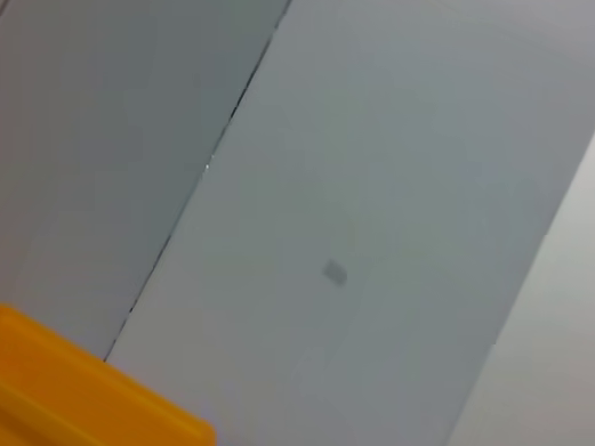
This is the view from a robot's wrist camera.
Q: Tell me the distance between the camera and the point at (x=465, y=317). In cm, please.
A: 83.6 cm
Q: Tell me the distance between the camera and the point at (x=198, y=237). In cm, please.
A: 84.9 cm
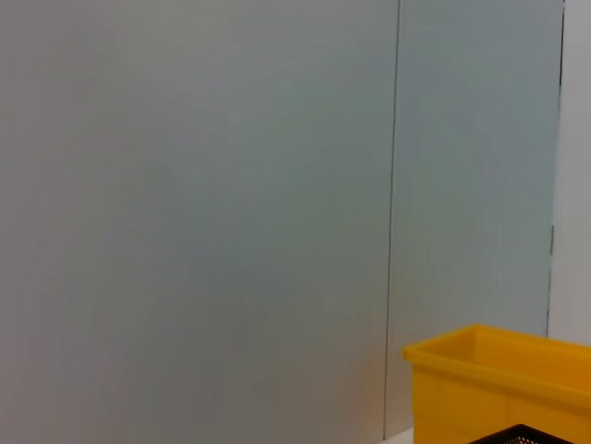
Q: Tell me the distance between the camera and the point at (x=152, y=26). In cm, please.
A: 41.5 cm
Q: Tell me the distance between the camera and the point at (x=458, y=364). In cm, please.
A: 51.0 cm
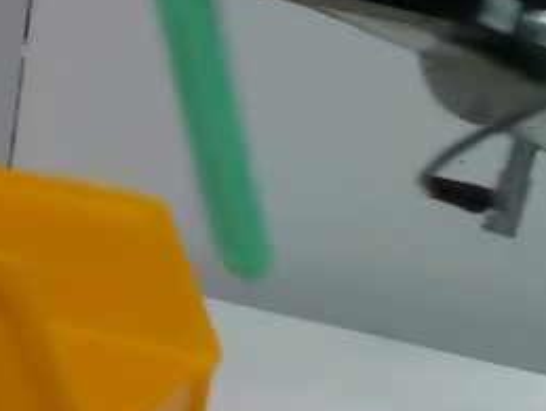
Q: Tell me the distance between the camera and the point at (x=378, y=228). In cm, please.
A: 91.4 cm
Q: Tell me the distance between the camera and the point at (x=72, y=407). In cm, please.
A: 41.5 cm
